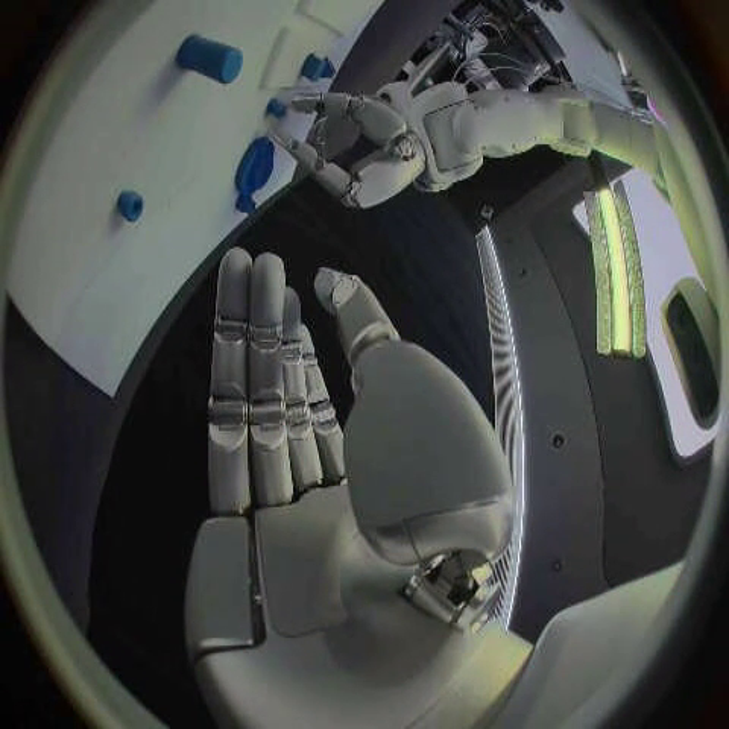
the point at (228, 176) depth (from camera): 15cm
the point at (237, 217) depth (from camera): 22cm
the point at (196, 248) depth (from camera): 17cm
the point at (225, 163) depth (from camera): 13cm
the point at (225, 163) to the point at (228, 176) dist: 2cm
